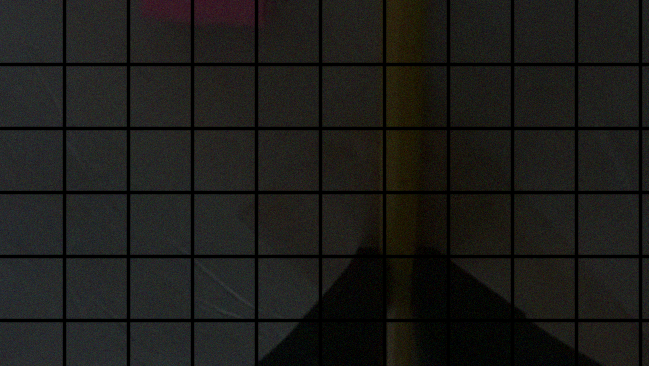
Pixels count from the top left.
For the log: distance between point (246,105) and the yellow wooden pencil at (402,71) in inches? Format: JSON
{"answer_in": 0.8}

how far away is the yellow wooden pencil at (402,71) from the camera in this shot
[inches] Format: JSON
{"answer_in": 2.8}

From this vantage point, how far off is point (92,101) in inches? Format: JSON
{"answer_in": 2.8}

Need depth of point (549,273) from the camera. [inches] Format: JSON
{"answer_in": 3.3}

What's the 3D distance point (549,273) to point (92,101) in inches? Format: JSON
{"answer_in": 2.8}

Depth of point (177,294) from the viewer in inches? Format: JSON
{"answer_in": 3.3}

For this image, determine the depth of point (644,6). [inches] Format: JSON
{"answer_in": 2.6}

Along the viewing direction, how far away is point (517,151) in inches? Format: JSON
{"answer_in": 2.9}

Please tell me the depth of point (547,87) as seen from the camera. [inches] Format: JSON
{"answer_in": 2.8}

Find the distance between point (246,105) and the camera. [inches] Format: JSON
{"answer_in": 2.8}

